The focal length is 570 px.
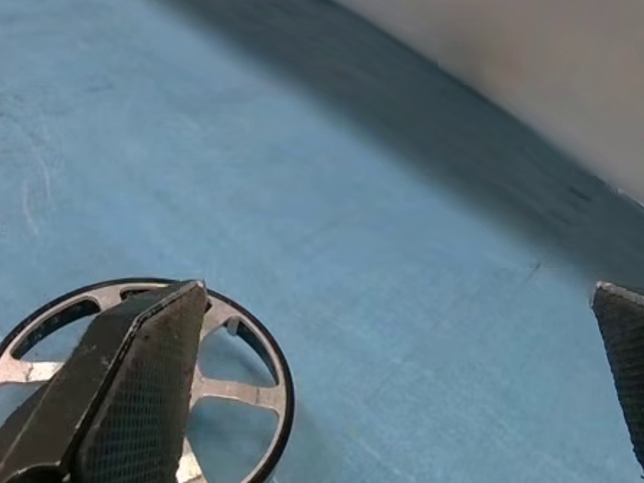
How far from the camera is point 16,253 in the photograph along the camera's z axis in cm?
22.0

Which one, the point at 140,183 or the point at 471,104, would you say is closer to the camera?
the point at 140,183

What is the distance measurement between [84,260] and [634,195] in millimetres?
389

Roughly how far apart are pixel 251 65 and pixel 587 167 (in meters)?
0.270

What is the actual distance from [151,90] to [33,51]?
0.236 ft

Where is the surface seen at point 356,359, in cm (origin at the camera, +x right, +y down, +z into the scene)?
(1.4, 4.9, 23.5)

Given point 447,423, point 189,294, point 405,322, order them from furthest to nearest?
1. point 405,322
2. point 447,423
3. point 189,294

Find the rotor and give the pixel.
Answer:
(228,392)

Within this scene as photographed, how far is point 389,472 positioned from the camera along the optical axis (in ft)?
0.655

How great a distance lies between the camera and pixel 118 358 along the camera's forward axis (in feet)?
0.229

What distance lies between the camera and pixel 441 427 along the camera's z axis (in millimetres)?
222

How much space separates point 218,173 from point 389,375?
0.141 metres

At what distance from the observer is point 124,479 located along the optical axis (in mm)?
67

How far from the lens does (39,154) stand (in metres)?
0.268

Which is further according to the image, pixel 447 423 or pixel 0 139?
pixel 0 139

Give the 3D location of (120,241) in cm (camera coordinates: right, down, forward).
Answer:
(-8.5, 0.0, 24.2)

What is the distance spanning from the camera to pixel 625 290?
9.4cm

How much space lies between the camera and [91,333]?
0.242ft
